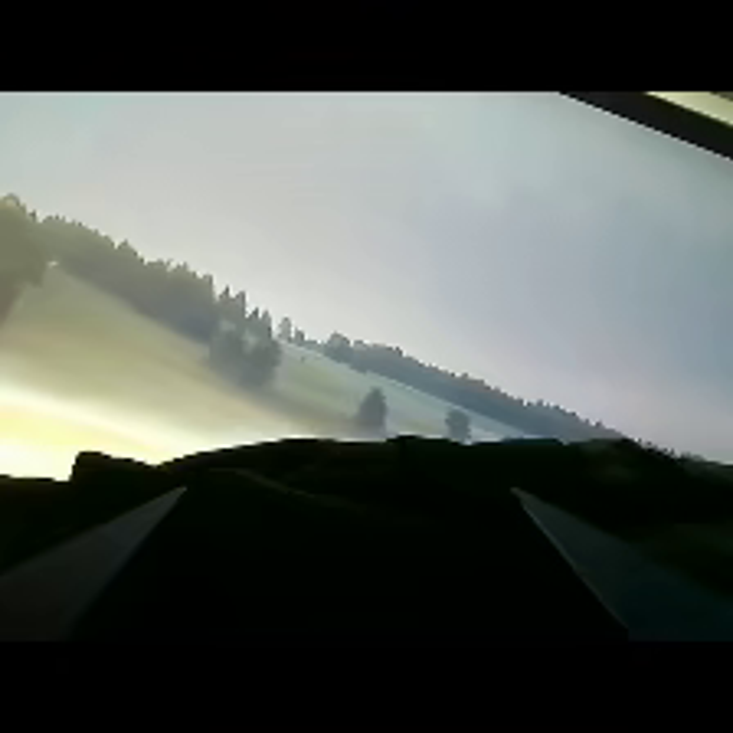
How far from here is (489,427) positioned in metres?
0.473

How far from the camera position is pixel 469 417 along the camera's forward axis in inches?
18.65

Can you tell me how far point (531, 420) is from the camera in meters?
0.482

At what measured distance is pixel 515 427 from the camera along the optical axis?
18.80 inches

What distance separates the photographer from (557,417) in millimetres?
487
